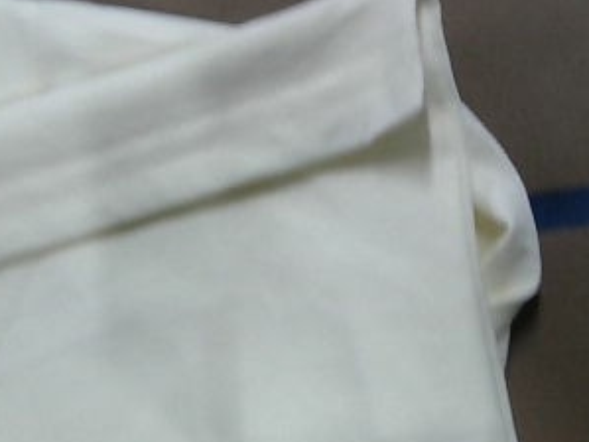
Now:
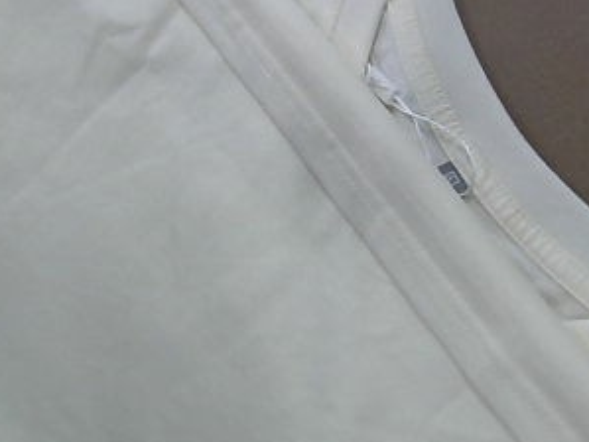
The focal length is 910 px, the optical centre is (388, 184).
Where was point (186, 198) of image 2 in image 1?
out of view
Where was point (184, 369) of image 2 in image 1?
out of view
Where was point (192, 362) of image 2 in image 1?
out of view
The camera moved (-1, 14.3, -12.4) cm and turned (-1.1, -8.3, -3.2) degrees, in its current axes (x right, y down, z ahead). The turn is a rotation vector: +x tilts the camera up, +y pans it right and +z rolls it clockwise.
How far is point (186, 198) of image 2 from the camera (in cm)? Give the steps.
Match in image 1: out of view, so can't triangulate
Depth by eye ≈ 39.0 cm
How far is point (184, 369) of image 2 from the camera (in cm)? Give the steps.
Match in image 1: out of view, so can't triangulate
Depth by eye ≈ 38.2 cm
